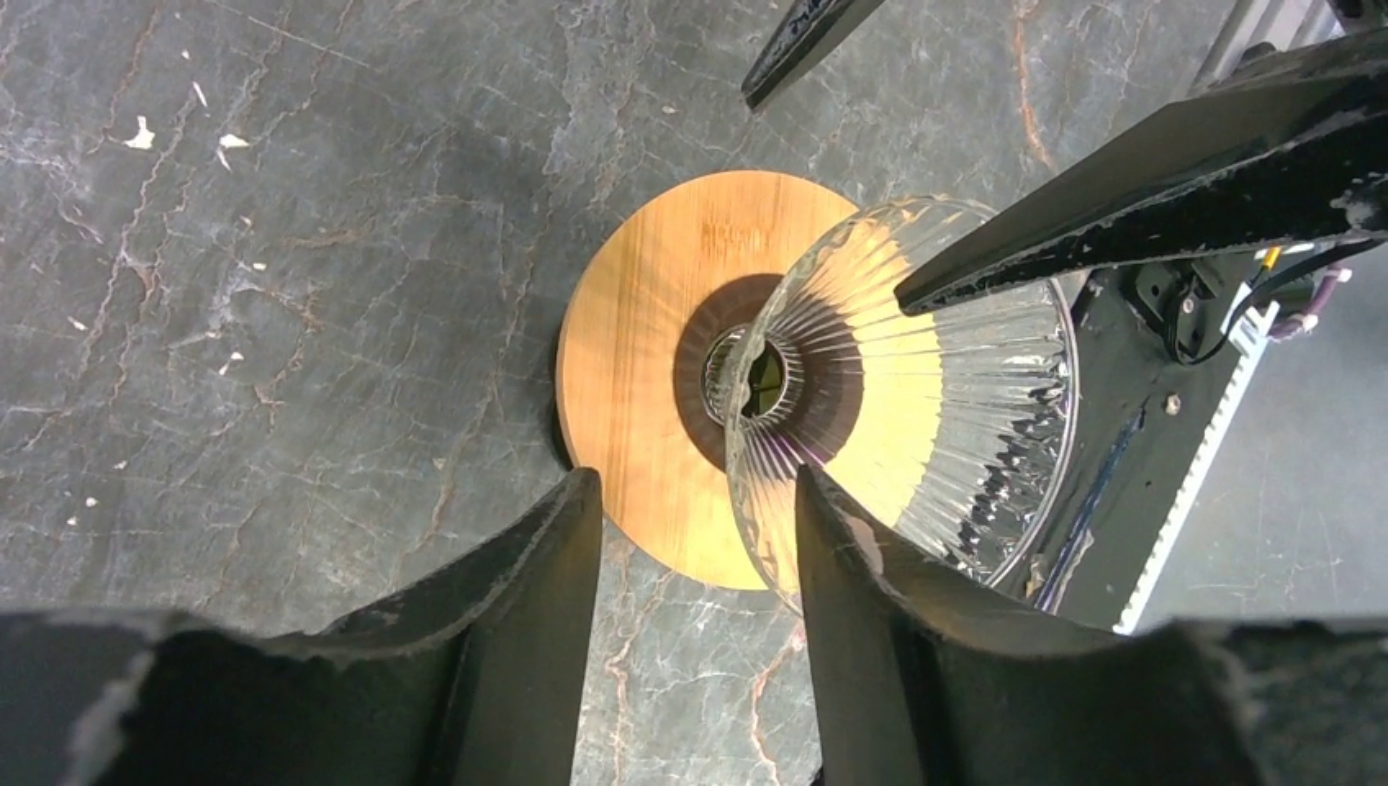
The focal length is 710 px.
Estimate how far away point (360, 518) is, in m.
0.249
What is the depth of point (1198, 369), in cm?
40.6
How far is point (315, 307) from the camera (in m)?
0.245
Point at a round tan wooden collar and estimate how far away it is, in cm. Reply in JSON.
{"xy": [686, 269], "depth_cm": 19.4}
